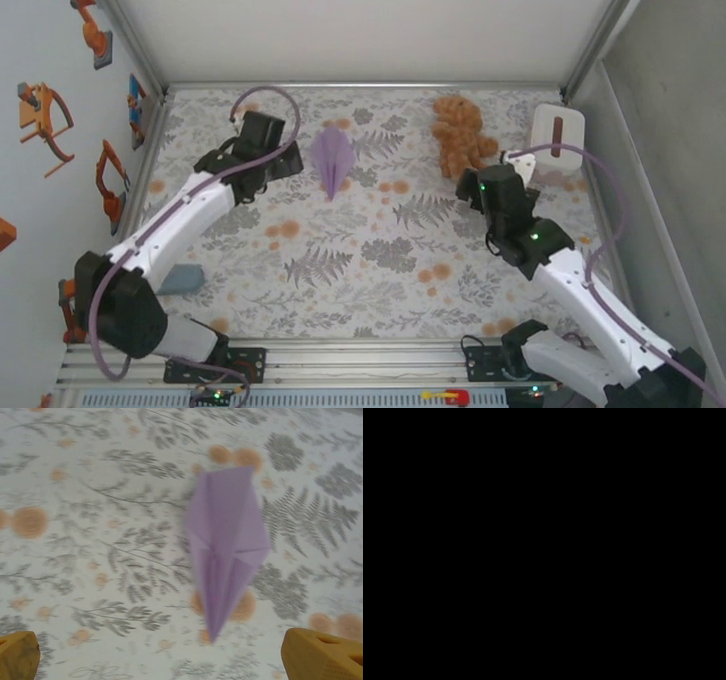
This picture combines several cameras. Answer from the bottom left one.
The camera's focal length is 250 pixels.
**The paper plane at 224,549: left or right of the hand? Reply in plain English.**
right

